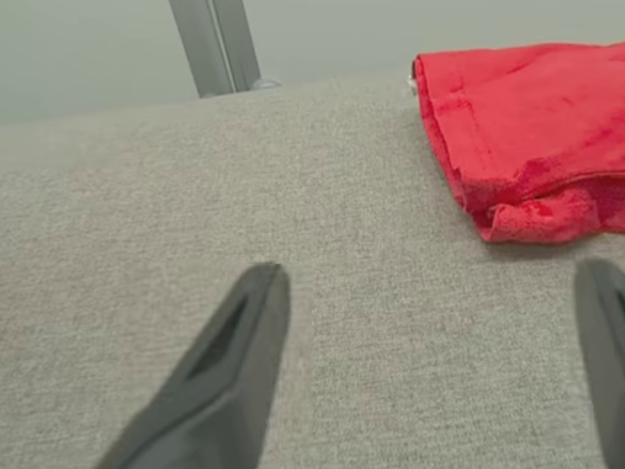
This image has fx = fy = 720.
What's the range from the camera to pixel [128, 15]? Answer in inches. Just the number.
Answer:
26.6
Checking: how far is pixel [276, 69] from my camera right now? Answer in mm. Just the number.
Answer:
708
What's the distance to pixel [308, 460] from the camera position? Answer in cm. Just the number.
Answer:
21.5
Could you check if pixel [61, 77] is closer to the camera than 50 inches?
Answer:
Yes.
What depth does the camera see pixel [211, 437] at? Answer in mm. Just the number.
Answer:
83
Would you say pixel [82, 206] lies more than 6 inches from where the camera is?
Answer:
Yes.
